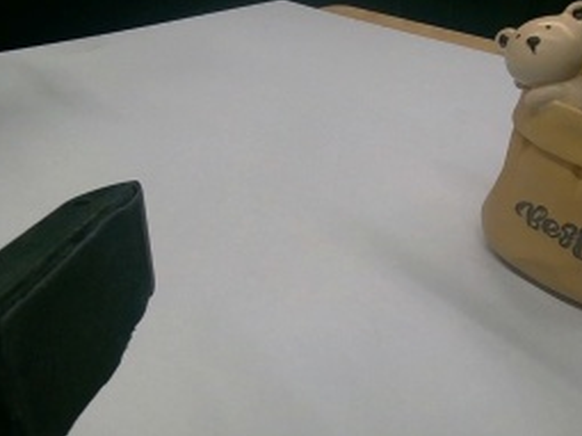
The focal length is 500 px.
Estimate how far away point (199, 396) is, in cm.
16.1
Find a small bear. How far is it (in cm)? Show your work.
Position in the image: (544, 46)
Edges: (545, 17), (545, 103)
Span in the image = 103 - 17 = 86 px
Real span ~ 3.0 cm
Distance = focal length * real span / span in the image = 500 * 3.0 / 86 = 17.4 cm
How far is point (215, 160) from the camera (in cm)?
29.5
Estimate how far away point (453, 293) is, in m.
0.200
